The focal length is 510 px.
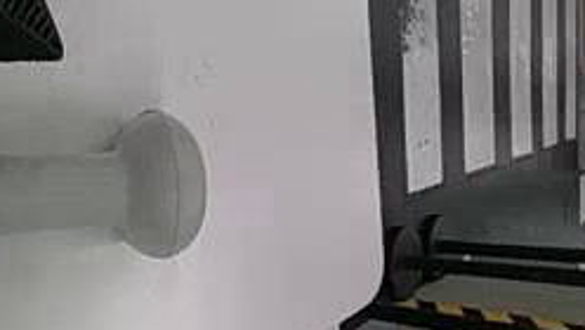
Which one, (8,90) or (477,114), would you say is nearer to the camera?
(8,90)

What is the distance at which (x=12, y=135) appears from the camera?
0.738ft

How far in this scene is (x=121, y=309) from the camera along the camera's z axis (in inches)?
10.53

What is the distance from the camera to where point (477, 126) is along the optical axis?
3.09m

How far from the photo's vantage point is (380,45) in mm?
2144

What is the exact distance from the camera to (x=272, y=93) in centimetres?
37.6

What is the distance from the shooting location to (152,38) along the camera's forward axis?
11.44 inches

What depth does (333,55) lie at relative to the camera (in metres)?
0.44

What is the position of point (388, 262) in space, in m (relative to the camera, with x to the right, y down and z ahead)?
(0.399, 0.415, 2.168)

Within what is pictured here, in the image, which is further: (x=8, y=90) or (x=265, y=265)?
(x=265, y=265)

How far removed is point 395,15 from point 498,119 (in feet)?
4.98

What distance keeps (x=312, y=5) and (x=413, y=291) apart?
2055 millimetres

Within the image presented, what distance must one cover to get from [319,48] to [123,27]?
189 mm

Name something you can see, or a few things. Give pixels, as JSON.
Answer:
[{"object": "scanner", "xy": [166, 182]}]

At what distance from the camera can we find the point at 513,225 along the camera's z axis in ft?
12.29

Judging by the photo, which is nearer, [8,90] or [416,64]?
[8,90]

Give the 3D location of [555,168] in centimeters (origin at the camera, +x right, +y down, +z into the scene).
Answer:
(235.6, 4.2, 479.4)

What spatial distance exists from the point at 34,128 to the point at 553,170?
511.7 centimetres
